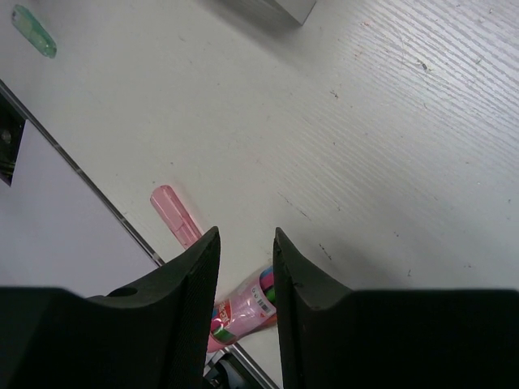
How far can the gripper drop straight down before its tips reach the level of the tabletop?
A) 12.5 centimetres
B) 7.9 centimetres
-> A
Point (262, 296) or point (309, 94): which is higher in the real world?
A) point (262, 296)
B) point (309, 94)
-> A
